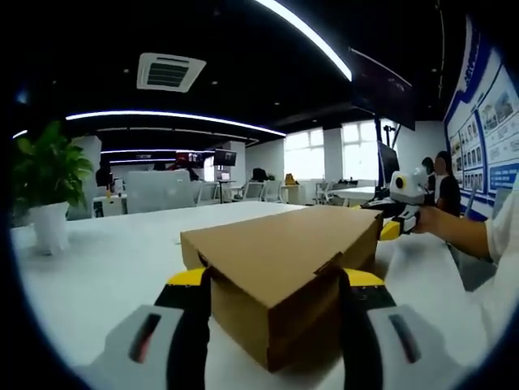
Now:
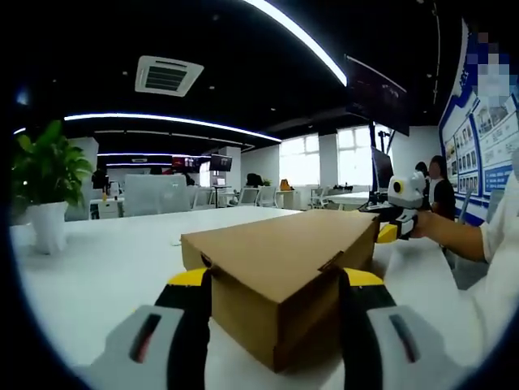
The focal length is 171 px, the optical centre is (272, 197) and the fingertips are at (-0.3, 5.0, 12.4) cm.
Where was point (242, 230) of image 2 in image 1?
[242, 227]
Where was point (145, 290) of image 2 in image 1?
[147, 289]
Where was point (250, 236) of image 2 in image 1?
[250, 234]
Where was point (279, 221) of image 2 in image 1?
[280, 218]
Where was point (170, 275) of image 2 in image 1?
[170, 274]
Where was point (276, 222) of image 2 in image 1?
[276, 219]
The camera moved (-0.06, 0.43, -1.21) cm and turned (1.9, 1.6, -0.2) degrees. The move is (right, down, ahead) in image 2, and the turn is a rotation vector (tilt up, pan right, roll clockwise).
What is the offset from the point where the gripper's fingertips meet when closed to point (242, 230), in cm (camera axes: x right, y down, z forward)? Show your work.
In image 1: (242, 227)
Lens distortion: small
Without the rotation = (242, 227) rotated by (-1.9, -1.6, 0.2) degrees = (237, 233)
Disparity in x = 237 − 242 = -5 px, too small to triangulate
Depth ≈ 18.9 cm
Right of the camera = (x − centre x) × depth / focal length = (242 − 272) × 18.9 / 171 = -3.3 cm
Down from the camera = (y − centre y) × depth / focal length = (230 − 197) × 18.9 / 171 = 3.6 cm
From the fingertips = (right, down, depth) − fingertips = (-3.3, 3.6, 18.9) − (-0.3, 5.0, 12.4) = (-3.0, -1.4, 6.5) cm
Would closing now pinch that exact spot? no
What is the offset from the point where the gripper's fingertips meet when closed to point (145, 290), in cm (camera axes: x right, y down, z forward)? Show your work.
In image 1: (147, 289)
Lens distortion: too large to triangulate
Depth ≈ 17.4 cm
Right of the camera ≈ -19.0 cm
Down from the camera ≈ 14.0 cm
From the fingertips = (right, down, depth) − fingertips = (-19.0, 14.0, 17.4) − (-0.3, 5.0, 12.4) = (-18.7, 9.0, 5.0) cm
Would closing now pinch that exact spot? no
